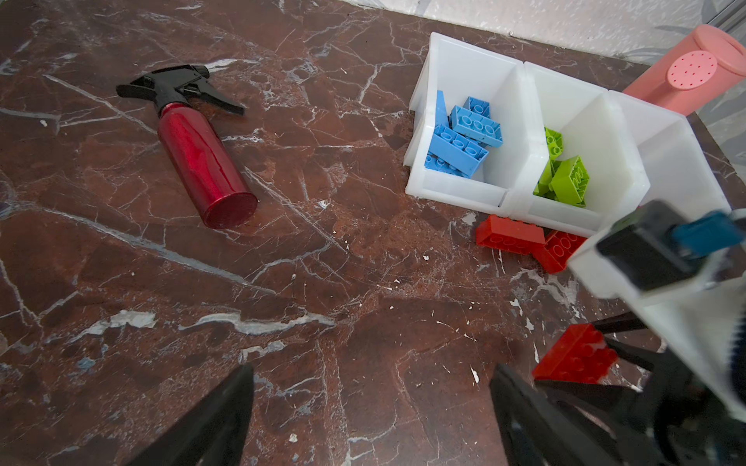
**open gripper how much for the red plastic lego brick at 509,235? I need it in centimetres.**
3.6 centimetres.

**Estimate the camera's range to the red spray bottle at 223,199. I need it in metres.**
0.218 metres.

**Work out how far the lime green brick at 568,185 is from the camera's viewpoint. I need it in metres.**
0.289 metres.

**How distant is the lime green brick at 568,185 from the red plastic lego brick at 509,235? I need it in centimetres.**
8.9 centimetres.

